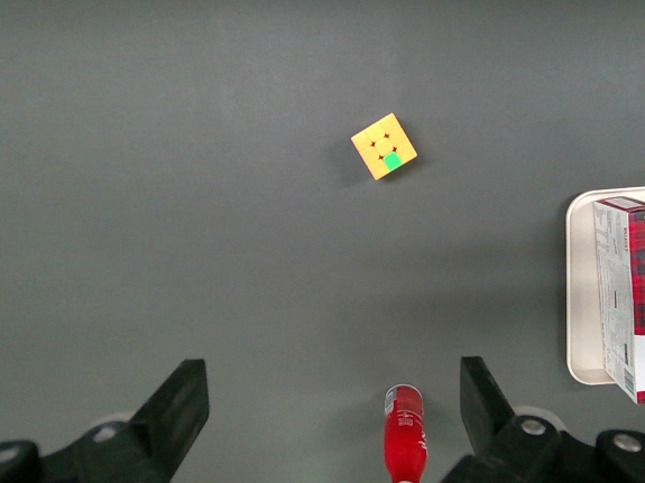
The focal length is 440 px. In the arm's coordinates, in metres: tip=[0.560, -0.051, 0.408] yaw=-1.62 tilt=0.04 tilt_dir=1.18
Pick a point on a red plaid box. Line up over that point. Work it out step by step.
Red plaid box: pixel (629, 224)
Spot straight below the gripper: (362, 213)
Gap right in the image ≈ 0.298 m
Gap up in the image ≈ -0.003 m
Image right, in the arm's axes = (cos(yaw), sin(yaw)) = (cos(-1.62), sin(-1.62)) = (-0.049, -0.999)
Image up, in the arm's axes = (-sin(yaw), cos(yaw)) = (0.999, -0.049)
Move = gap right × image right + gap up × image up = 0.298 × (-0.049, -0.999) + (-0.003) × (0.999, -0.049) = (-0.018, -0.298) m
Goal = tip + move = (0.560, -0.051) + (-0.018, -0.298) = (0.542, -0.349) m
Length of the move = √((-0.018)² + (-0.298)²) = 0.299 m
Lined up before moving (within 0.02 m)? 0.299 ≥ 0.02, so no
